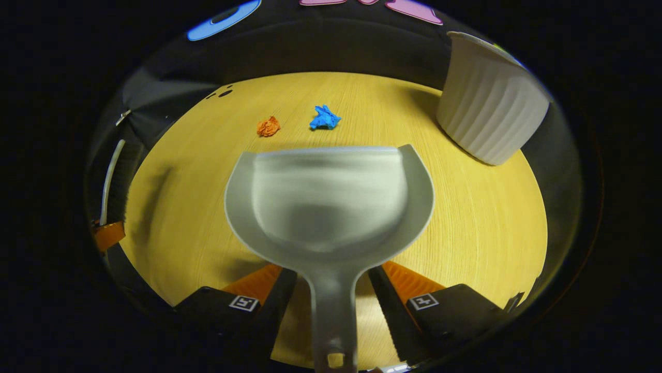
Where along the depth axis is the spot at pixel column 225, row 174, counting from the camera? No need to be exact. -> Roughly 20 cm from the viewpoint.
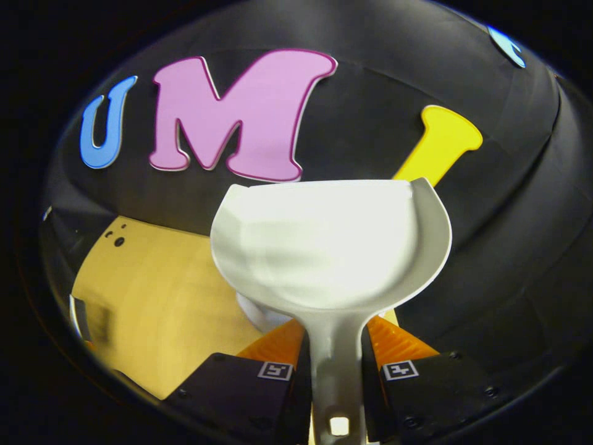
Where along the depth axis is the spot at pixel column 374, row 115, counting from the camera? No need to be exact. -> Roughly 23 cm from the viewpoint.
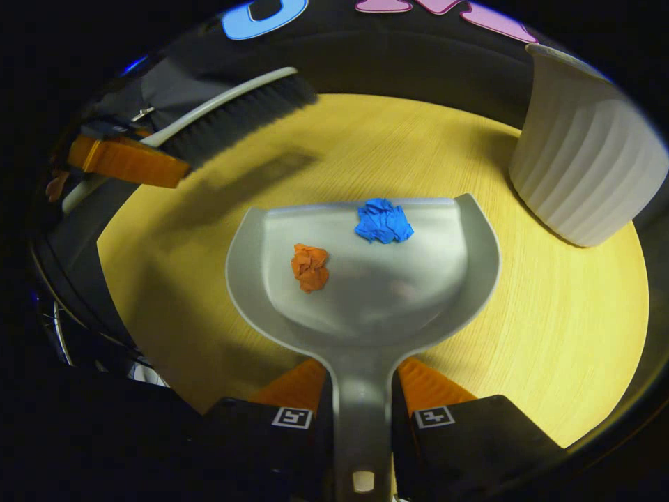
Where along the depth axis is the spot at pixel column 478, row 293, counting from the camera? No need to be exact. -> Roughly 12 cm from the viewpoint.
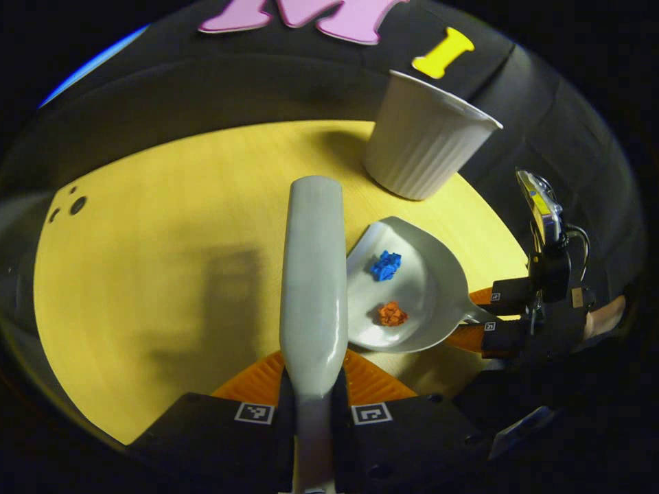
Where along the depth axis is the spot at pixel column 189, row 292, counting from the camera? No need to be exact. -> Roughly 22 cm from the viewpoint.
